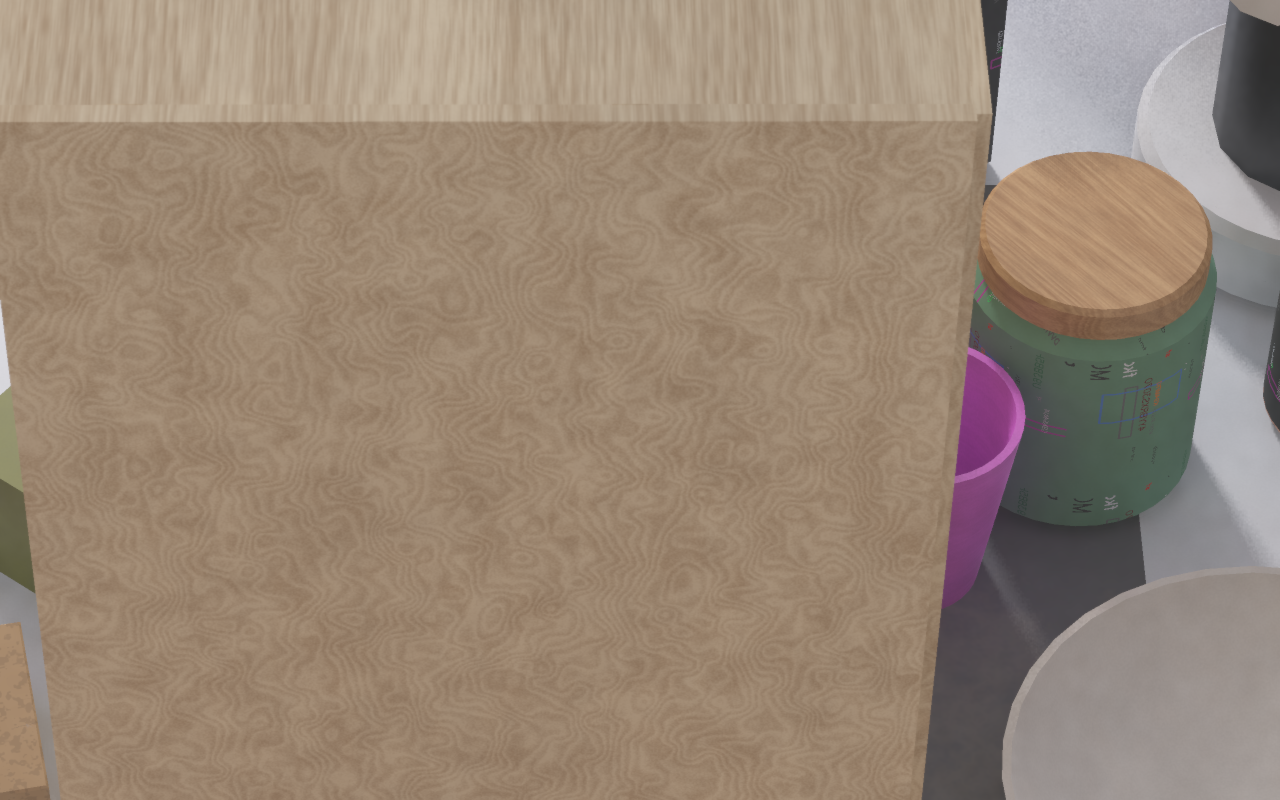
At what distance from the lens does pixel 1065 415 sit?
159.5 cm

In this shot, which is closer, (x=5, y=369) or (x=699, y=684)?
(x=699, y=684)

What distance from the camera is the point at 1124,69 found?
71.16 inches

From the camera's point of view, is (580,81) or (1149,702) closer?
(580,81)

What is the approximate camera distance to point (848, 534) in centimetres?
110.2

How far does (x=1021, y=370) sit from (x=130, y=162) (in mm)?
633

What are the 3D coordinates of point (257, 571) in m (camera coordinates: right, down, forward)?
(-0.092, 0.041, 1.107)

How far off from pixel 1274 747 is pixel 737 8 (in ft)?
2.02

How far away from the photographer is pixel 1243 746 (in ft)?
5.15

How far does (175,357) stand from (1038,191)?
0.60 metres

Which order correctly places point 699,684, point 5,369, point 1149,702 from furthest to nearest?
point 5,369
point 1149,702
point 699,684

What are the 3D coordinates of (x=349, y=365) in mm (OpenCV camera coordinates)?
(-67, -8, 1055)

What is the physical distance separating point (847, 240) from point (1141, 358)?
562 millimetres

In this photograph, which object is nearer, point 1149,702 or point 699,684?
point 699,684

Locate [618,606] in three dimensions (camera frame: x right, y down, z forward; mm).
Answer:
(-5, 50, 1120)

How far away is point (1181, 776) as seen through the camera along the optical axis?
5.126 feet

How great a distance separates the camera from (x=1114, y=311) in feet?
5.13

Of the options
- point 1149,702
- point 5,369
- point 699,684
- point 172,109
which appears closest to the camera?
point 172,109

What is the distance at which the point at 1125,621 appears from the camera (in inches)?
61.50

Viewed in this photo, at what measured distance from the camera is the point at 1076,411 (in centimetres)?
159.3

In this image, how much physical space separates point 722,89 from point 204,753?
0.25 metres

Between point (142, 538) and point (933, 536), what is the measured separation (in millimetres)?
189

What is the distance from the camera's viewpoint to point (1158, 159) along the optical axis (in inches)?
67.88
